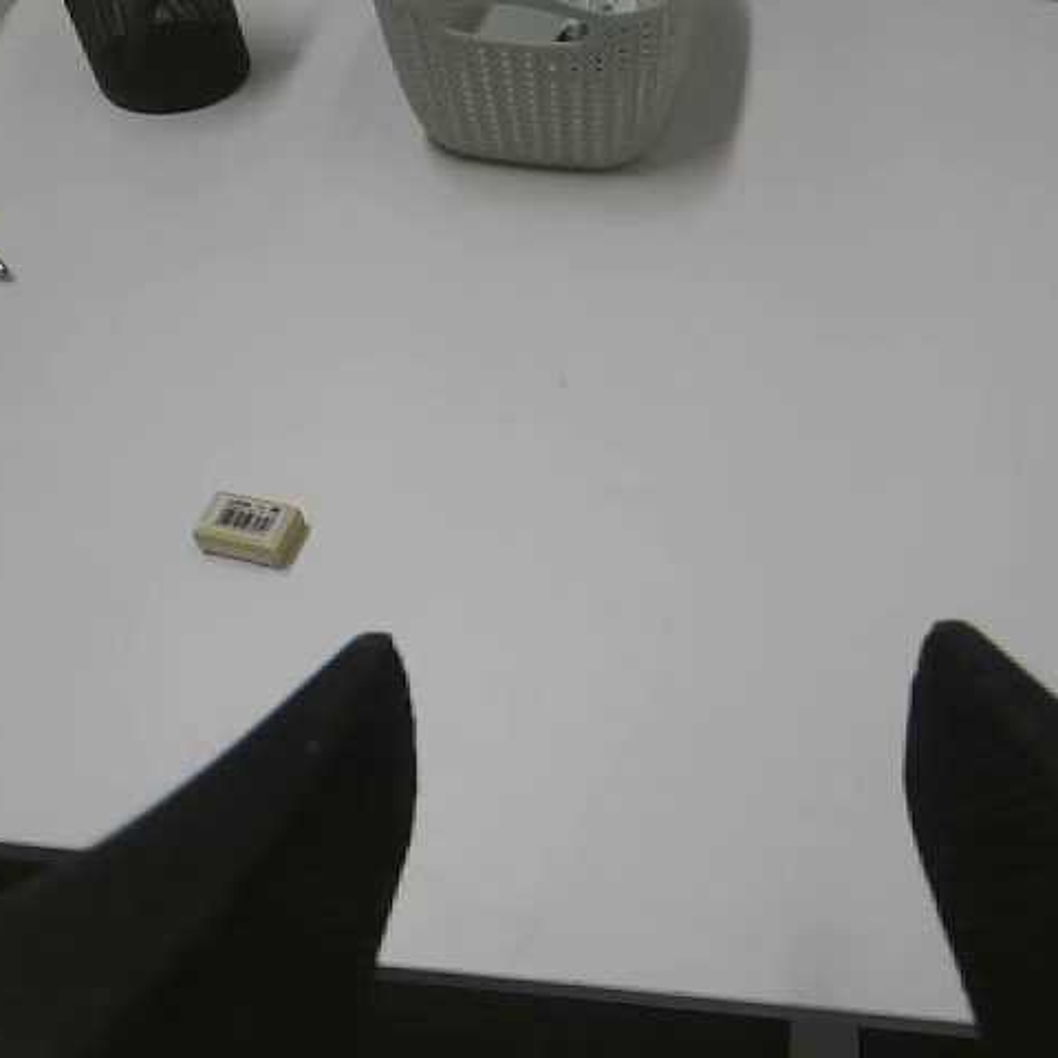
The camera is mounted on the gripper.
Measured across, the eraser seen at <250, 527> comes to 2.4 centimeters.
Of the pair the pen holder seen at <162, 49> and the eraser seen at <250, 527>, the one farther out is the pen holder.
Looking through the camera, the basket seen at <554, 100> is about 49.8 centimeters away.
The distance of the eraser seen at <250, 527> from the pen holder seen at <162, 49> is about 29.3 centimeters.
